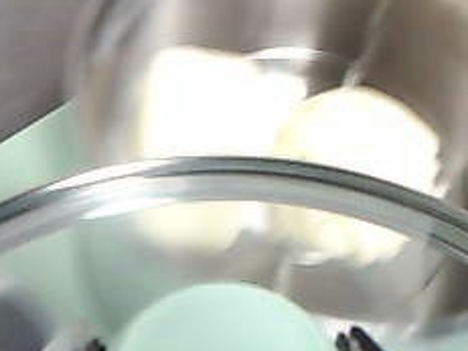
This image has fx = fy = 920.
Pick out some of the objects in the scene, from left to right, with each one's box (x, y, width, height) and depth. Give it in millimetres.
1. white food piece: [134, 47, 172, 207]; 295 mm
2. white food piece: [274, 87, 168, 177]; 311 mm

